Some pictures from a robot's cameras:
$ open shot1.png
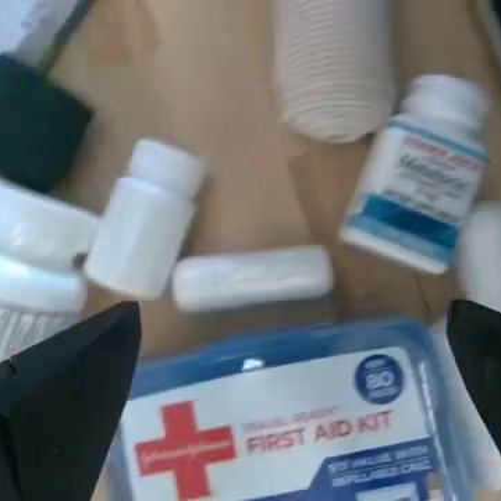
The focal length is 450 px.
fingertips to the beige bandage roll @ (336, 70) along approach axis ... 4.6 inches.
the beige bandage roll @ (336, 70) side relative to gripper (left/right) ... Right.
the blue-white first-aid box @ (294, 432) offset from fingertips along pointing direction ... 2.3 inches.
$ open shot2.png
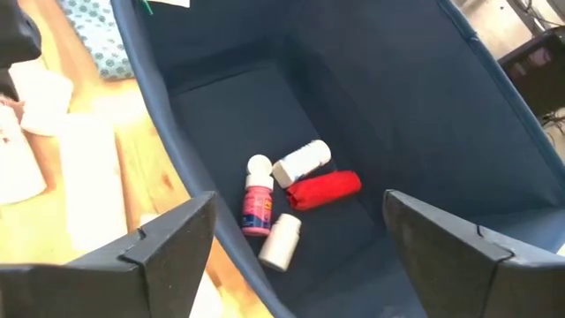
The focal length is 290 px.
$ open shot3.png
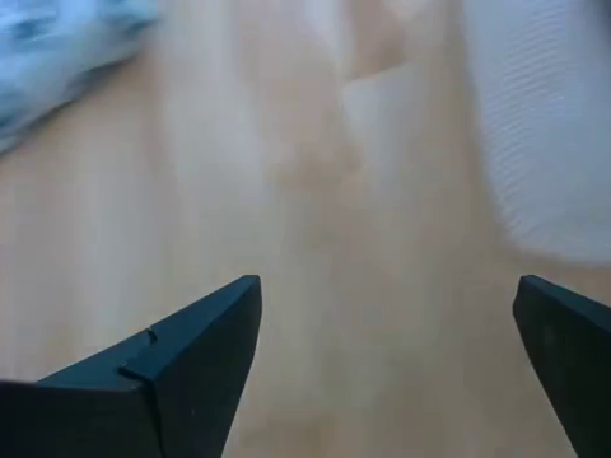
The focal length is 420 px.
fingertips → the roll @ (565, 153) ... 3.2 inches.
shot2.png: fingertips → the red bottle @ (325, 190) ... 12.2 inches.
